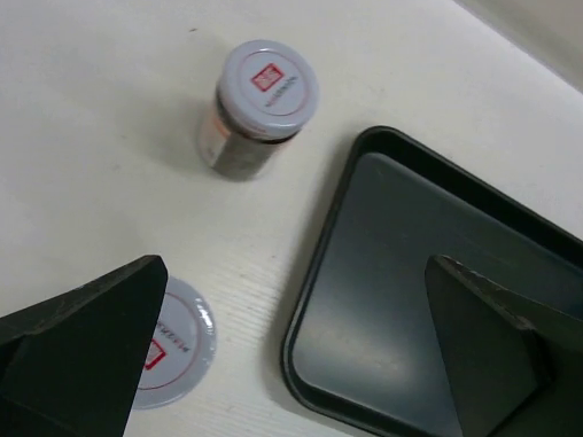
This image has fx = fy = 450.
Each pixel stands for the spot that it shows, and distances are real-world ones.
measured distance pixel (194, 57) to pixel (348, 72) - 143 millimetres
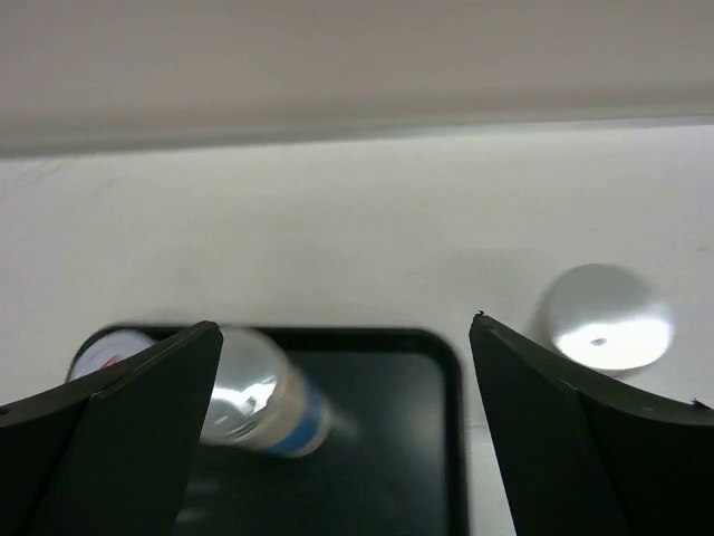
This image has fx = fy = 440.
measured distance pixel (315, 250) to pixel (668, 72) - 366 millimetres
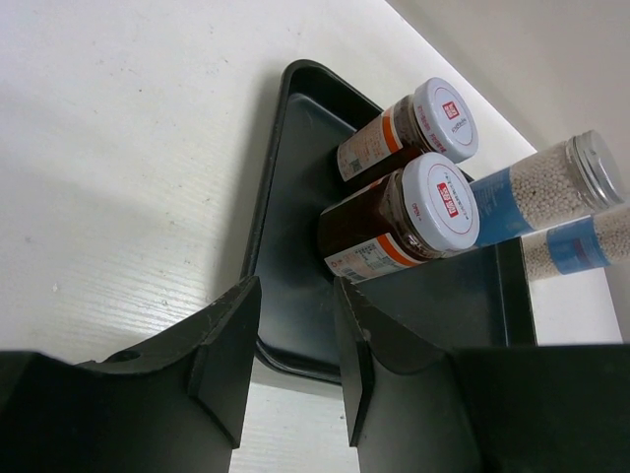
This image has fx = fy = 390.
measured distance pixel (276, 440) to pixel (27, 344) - 135 millimetres
